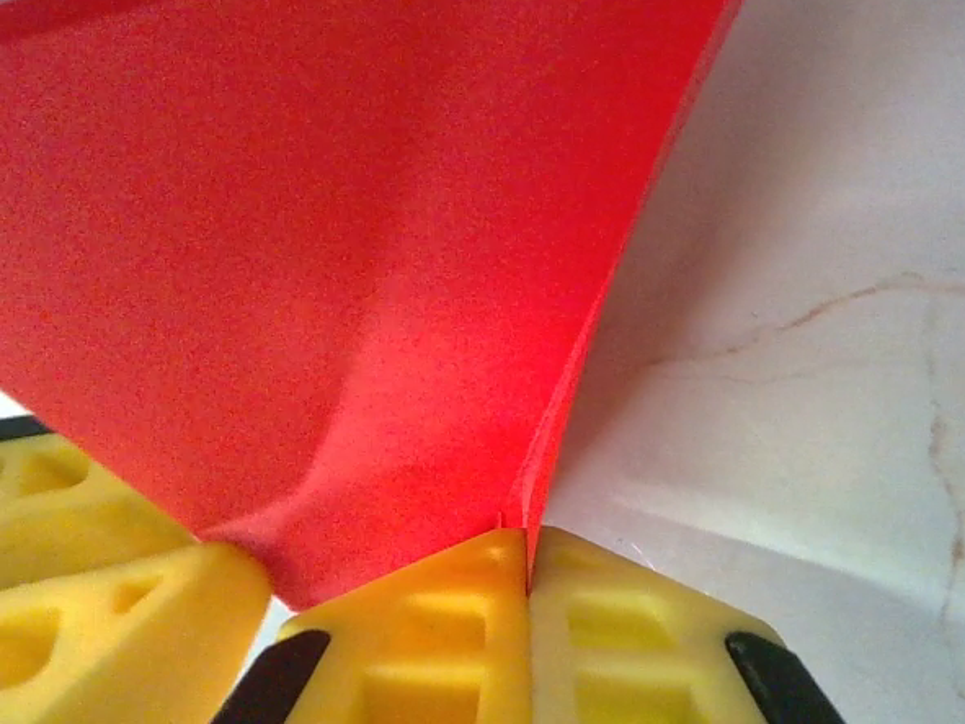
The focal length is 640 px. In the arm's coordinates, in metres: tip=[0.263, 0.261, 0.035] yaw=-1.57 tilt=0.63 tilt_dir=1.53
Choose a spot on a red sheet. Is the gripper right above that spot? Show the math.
Red sheet: at (368, 379)
Going straight down, the gripper lands at: (605, 482)
Gap right in the image ≈ -0.021 m
Gap up in the image ≈ 0.028 m
Image right, in the arm's axes = (cos(yaw), sin(yaw)) = (cos(-1.57), sin(-1.57)) = (0.001, -1.000)
Image up, in the arm's axes = (-sin(yaw), cos(yaw)) = (1.000, 0.001)
Move = gap right × image right + gap up × image up = -0.021 × (0.001, -1.000) + 0.028 × (1.000, 0.001) = (0.028, 0.021) m
Target = tip + move = (0.263, 0.261) + (0.028, 0.021) = (0.291, 0.282) m
Length of the move = √(0.028² + 0.021²) = 0.035 m
Lined up (within 0.02 m)? 0.035 ≥ 0.02, so no
